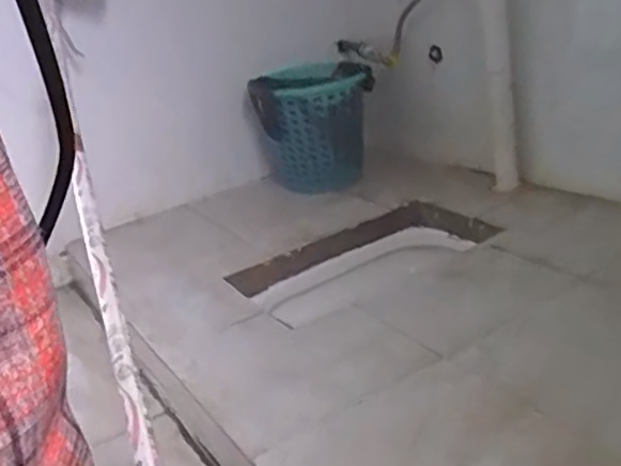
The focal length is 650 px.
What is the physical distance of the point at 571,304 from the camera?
3.519ft

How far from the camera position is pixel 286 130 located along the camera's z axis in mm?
1591

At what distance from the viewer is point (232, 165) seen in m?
1.651

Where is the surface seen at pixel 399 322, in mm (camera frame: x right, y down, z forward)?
(147, 148, 1079)

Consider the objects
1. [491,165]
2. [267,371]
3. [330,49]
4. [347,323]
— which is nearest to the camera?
[267,371]

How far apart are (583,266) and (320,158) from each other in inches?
27.03

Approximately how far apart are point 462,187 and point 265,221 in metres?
0.476

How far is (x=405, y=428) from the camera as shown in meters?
0.796

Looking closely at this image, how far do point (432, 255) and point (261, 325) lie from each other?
0.503 metres

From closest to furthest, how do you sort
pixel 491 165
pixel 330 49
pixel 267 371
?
1. pixel 267 371
2. pixel 491 165
3. pixel 330 49

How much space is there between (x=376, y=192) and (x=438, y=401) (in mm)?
827

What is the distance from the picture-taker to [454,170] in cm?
176.7

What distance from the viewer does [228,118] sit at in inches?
64.57

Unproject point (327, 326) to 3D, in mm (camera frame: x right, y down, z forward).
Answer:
(29, 158, 1105)

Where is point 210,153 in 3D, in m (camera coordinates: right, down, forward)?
(-0.256, -0.203, 1.662)

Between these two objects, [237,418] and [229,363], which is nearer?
[237,418]

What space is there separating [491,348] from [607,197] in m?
0.797

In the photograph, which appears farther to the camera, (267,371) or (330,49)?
(330,49)

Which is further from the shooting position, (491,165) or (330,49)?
(330,49)

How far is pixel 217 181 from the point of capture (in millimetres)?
1661

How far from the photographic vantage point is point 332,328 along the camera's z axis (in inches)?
43.00

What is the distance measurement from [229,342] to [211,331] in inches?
1.46

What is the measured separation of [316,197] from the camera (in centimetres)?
163.8
